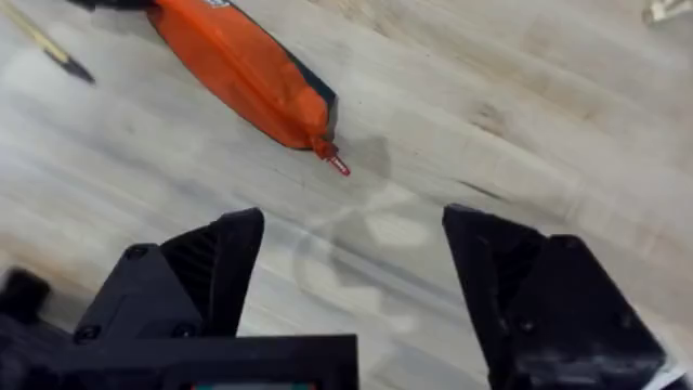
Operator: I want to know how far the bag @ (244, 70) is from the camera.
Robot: 34.1 centimeters
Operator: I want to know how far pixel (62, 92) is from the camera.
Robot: 44.6 centimeters
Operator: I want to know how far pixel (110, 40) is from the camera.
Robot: 44.2 centimeters
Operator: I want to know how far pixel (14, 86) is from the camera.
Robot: 44.9 centimeters
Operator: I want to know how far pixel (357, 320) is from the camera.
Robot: 42.9 centimeters
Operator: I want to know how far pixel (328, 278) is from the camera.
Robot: 43.0 centimeters
